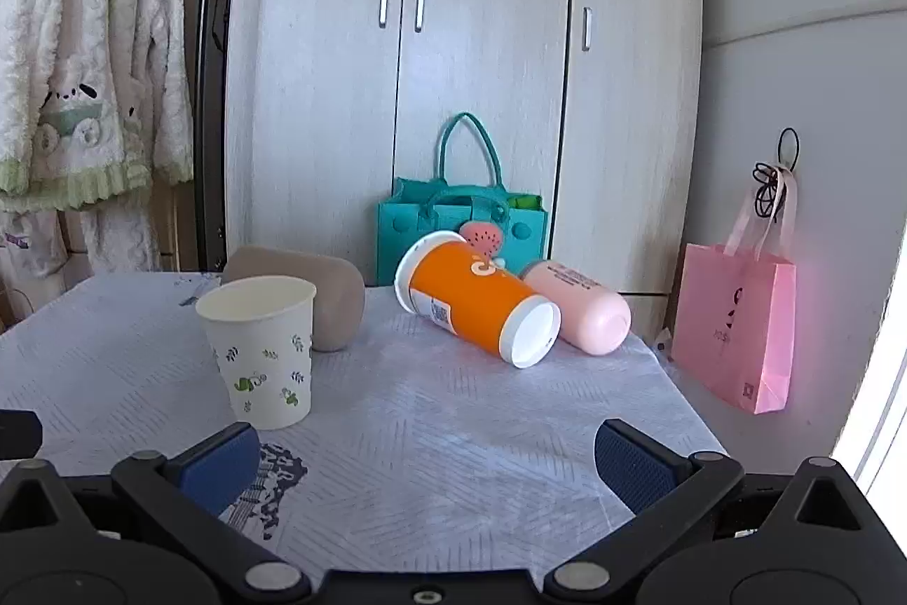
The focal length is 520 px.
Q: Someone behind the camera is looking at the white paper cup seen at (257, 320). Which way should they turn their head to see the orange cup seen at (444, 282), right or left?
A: right
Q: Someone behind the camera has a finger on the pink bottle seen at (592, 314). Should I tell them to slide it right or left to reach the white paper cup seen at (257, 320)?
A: left
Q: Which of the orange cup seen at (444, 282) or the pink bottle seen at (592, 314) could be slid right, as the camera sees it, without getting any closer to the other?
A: the pink bottle
